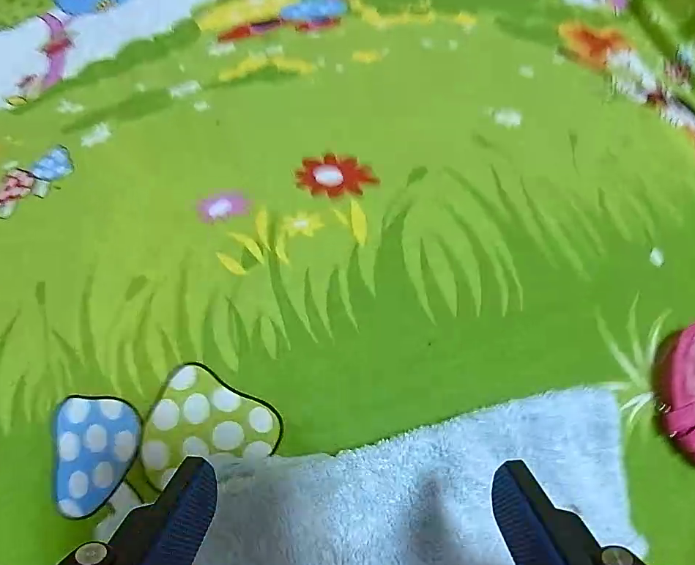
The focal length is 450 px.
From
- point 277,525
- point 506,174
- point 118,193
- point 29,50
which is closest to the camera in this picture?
point 277,525

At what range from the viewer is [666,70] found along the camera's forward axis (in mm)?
355

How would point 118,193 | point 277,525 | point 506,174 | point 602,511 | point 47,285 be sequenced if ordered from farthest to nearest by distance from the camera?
point 506,174 → point 118,193 → point 47,285 → point 602,511 → point 277,525

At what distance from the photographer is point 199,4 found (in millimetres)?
335

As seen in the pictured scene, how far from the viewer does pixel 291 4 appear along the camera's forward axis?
0.333 metres

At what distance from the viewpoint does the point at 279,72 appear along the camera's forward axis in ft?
0.905

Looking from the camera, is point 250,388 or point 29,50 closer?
point 250,388

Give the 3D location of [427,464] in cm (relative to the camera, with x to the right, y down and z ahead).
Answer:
(2.7, 6.0, 14.2)

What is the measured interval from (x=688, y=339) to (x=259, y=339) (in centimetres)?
20.2

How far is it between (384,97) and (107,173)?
0.558 feet

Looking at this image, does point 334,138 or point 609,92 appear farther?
point 609,92

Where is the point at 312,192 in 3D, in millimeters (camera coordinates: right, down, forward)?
(-17, -45, 222)

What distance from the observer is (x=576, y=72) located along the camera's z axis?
315 millimetres

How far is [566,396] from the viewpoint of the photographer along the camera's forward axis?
0.156 metres

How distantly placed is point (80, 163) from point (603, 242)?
0.303 metres

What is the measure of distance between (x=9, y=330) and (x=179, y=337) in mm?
96

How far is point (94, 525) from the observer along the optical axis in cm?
13.9

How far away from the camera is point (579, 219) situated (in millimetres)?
229

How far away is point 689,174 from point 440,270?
0.800ft

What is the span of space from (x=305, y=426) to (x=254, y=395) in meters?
0.024

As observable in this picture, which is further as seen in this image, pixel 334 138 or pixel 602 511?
pixel 334 138

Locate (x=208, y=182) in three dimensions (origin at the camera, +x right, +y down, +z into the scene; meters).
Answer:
(-0.071, -0.053, 0.223)

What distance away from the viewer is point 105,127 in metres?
0.246
